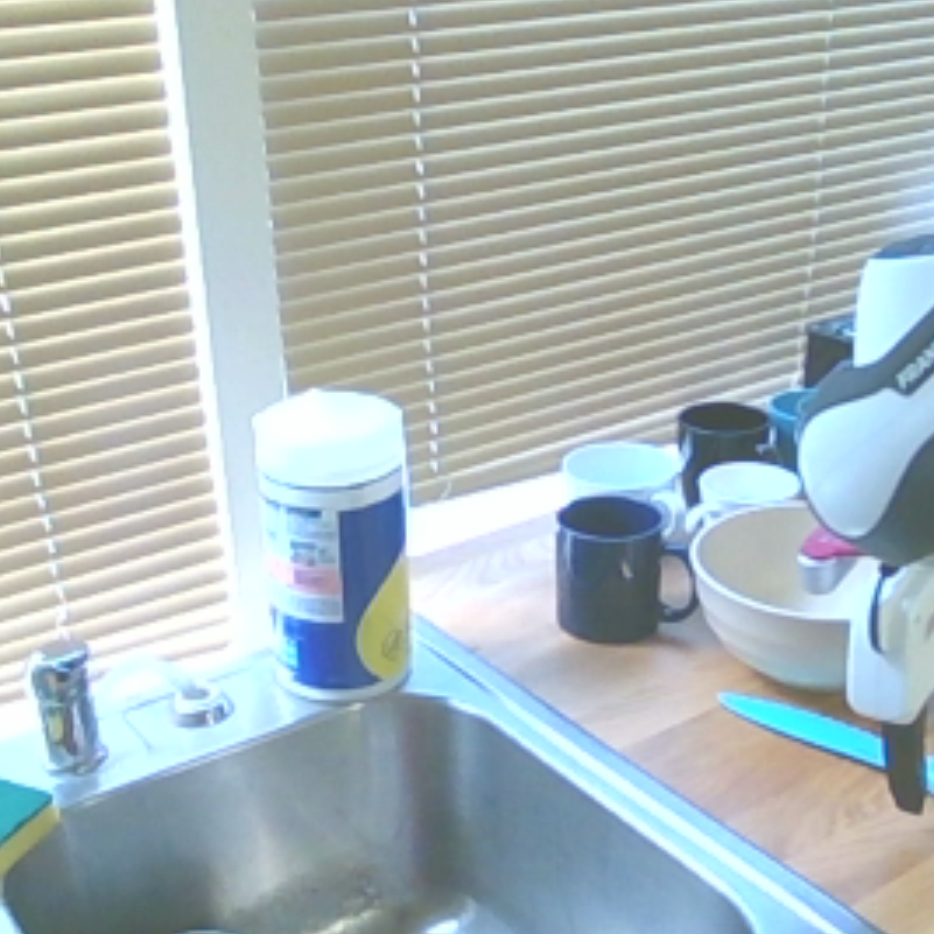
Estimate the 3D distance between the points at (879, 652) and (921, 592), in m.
0.040
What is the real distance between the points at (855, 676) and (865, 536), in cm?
14.3
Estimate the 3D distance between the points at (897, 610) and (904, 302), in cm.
16.6
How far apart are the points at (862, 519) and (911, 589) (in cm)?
13.0
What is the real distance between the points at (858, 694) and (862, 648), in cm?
2.8
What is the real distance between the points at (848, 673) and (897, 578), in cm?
5.9
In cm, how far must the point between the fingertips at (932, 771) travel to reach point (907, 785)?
5.6
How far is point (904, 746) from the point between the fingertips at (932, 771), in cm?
7.8
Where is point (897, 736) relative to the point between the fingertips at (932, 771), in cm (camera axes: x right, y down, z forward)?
-4.6, -3.3, -6.3
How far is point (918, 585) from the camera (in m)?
0.771
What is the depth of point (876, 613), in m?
0.755
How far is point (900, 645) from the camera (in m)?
0.758
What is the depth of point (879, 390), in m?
0.639
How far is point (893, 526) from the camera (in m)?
0.652
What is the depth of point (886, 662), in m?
0.765
